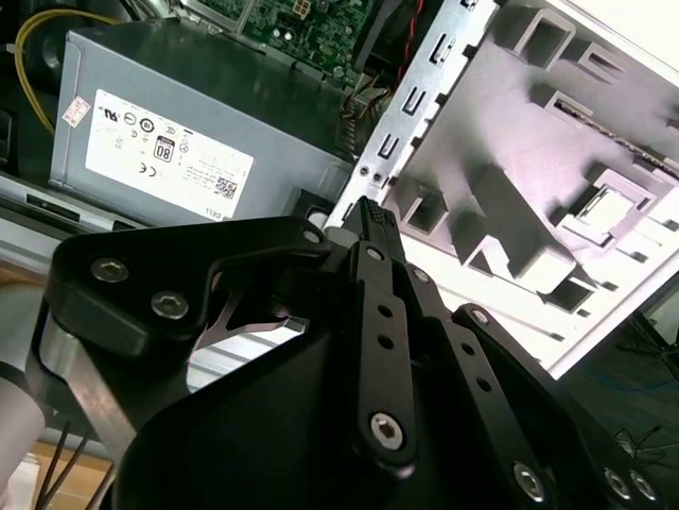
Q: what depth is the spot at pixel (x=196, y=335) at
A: 7.4cm.
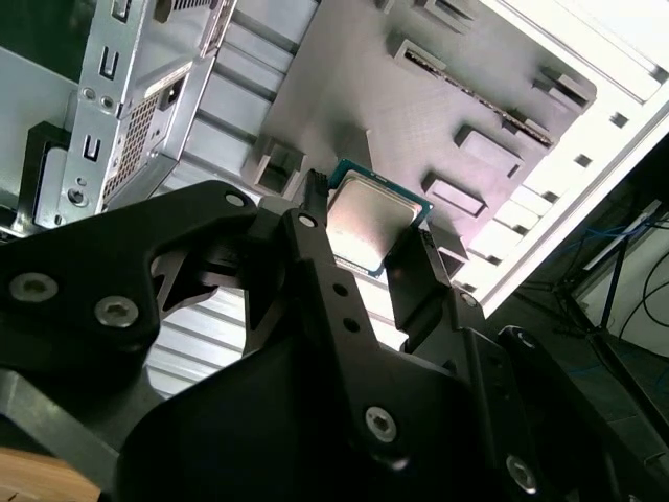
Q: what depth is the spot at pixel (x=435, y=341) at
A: 11.2cm.
